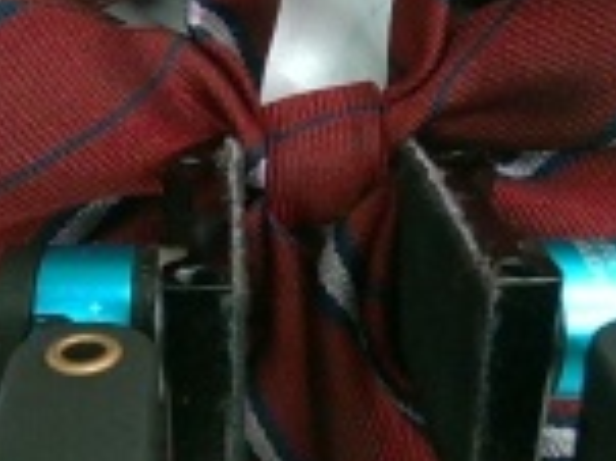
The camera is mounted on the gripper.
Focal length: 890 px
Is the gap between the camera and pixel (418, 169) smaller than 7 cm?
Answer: No
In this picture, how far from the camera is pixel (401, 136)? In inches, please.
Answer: 4 in
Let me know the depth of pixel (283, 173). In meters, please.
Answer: 0.10 m
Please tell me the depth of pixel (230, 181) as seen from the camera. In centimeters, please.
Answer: 9 cm
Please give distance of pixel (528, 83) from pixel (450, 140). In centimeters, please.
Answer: 1 cm
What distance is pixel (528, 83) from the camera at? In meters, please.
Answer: 0.09 m
